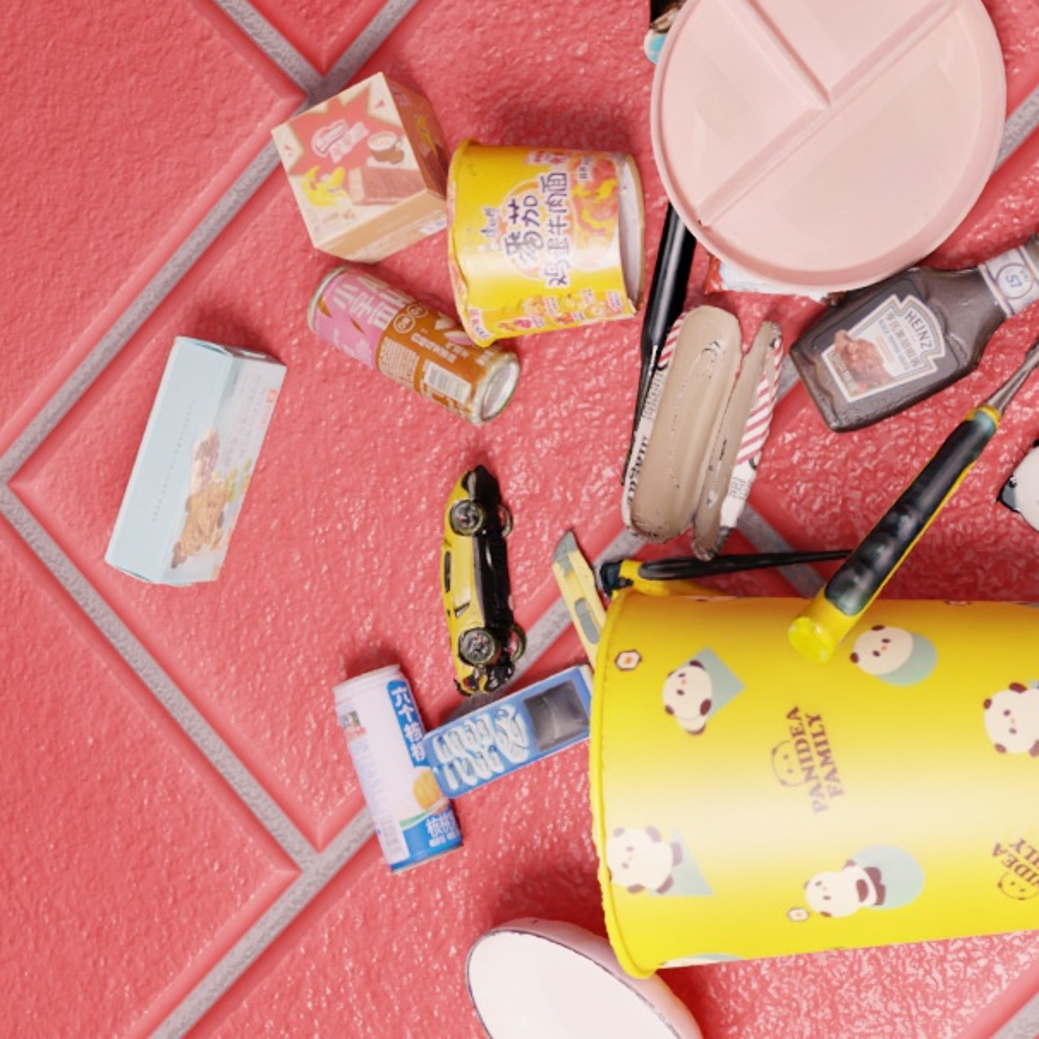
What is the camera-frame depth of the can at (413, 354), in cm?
109.8
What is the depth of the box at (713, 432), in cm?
103.3
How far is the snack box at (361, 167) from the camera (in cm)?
110.4
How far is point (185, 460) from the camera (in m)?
1.10
